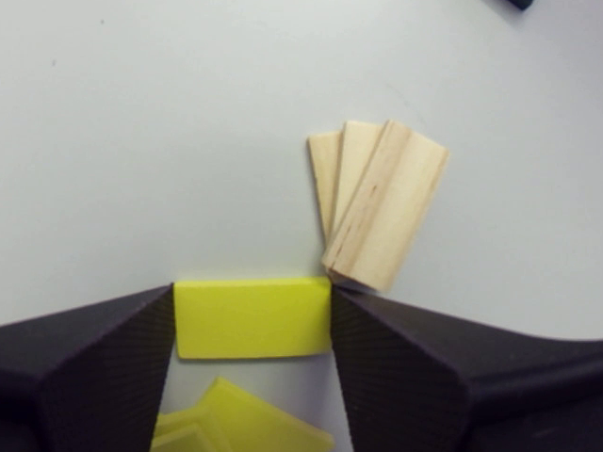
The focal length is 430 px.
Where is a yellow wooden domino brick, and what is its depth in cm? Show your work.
Pixel: (245, 317)
Edges: (175, 321), (328, 316)
Size in the image = sqrt((328 - 175)^2 + (321 - 316)^2) = 153 px
Real size: about 4.2 cm
Depth = focal length * real size / size in the image = 430 * 4.2 / 153 = 11.8 cm
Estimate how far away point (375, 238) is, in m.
0.101
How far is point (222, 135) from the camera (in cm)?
11.4
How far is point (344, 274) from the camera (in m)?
0.101
